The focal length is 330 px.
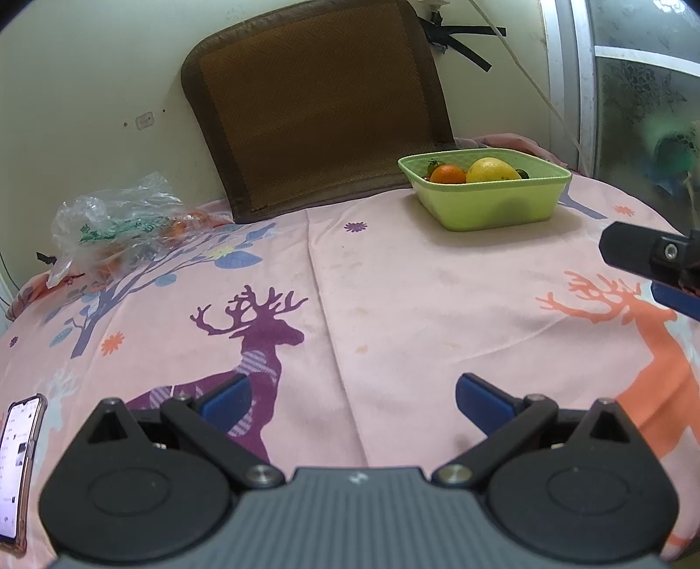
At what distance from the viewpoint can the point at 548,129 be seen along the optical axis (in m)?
0.53

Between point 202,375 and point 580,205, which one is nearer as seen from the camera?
point 202,375

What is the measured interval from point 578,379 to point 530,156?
318 millimetres

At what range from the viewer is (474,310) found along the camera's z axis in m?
0.22

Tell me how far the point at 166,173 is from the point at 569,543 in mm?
618

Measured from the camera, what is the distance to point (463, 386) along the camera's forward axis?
0.13m

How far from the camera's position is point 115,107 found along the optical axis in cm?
36.2

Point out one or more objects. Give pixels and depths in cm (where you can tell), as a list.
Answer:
- lemon [492,171]: 28.8 cm
- green basket [495,206]: 28.8 cm
- phone [18,468]
- plastic bag [114,219]: 37.6 cm
- pink deer-print bedsheet [394,307]: 23.7 cm

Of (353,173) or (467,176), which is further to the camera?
(353,173)

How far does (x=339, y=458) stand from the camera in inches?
5.92

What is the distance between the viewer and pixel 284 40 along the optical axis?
14.32 inches

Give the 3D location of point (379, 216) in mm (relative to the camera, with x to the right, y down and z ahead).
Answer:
(25, -100, 376)

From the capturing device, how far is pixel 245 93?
0.41m

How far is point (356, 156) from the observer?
0.49 metres

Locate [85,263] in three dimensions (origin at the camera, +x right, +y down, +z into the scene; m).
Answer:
(-0.424, -0.058, 0.372)

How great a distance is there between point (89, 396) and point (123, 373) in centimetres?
4.4

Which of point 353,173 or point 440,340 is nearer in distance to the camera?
point 440,340

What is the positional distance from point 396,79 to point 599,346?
0.47 metres
